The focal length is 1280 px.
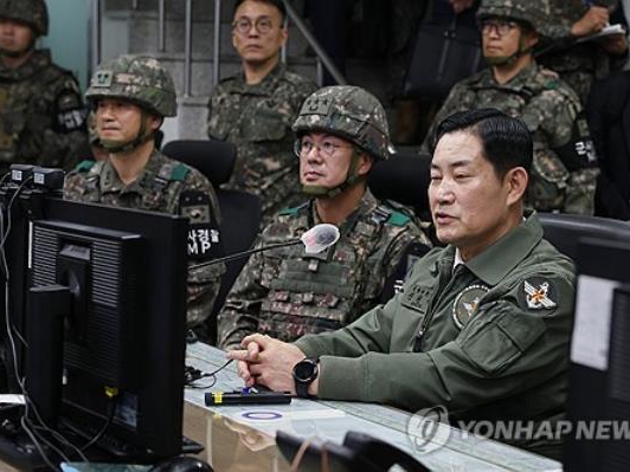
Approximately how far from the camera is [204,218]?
4.21 m

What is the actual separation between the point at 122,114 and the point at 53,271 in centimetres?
228

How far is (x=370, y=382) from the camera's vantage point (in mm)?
2666

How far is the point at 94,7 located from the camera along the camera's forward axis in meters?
6.87

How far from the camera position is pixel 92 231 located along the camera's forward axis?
2.11 metres

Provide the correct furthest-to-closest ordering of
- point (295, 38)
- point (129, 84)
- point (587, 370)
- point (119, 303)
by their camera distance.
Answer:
point (295, 38) → point (129, 84) → point (119, 303) → point (587, 370)

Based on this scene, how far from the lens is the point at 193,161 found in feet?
15.5

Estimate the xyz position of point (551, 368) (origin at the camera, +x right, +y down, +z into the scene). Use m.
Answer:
(0.49, 0.27, 2.62)

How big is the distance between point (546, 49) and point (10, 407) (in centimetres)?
362

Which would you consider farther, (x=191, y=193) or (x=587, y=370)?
(x=191, y=193)

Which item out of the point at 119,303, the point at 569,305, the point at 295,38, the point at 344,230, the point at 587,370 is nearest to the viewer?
the point at 587,370

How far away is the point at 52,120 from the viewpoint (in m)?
6.23

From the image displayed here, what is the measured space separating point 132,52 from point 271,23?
57.9 inches

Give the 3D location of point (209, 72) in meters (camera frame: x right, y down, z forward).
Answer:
(-0.56, -0.87, 6.77)

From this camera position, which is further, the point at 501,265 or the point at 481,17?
the point at 481,17

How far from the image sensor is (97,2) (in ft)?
22.4

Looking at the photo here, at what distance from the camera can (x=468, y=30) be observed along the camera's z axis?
5.90 m

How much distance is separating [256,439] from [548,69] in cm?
349

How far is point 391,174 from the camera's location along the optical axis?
3915mm

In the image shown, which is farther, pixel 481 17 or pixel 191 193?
pixel 481 17

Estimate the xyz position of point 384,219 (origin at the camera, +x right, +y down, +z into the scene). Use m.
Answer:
(0.20, -0.05, 3.67)

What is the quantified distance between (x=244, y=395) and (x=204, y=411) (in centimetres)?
10

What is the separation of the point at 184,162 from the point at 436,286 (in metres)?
2.00
